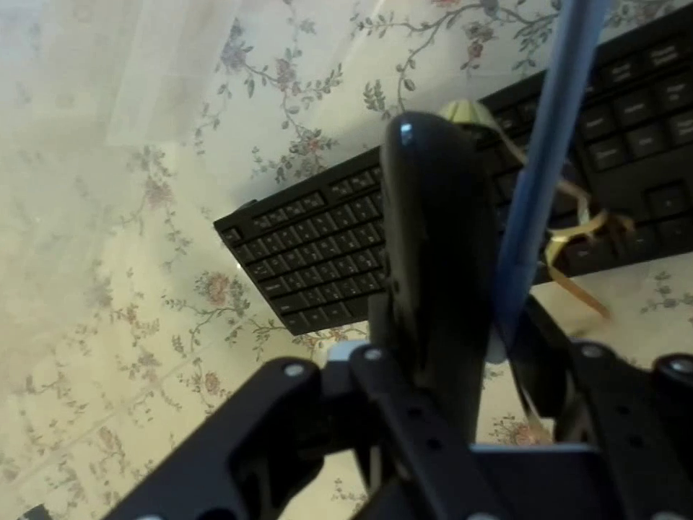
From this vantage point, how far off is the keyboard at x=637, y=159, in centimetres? The keyboard at x=637, y=159 sits about 28.3cm away.
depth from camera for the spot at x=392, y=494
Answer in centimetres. That's 8.6cm.
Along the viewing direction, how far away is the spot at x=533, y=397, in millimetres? Estimated at 148mm.
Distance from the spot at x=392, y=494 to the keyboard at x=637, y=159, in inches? approx 10.4in
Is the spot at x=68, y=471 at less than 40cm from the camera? No.
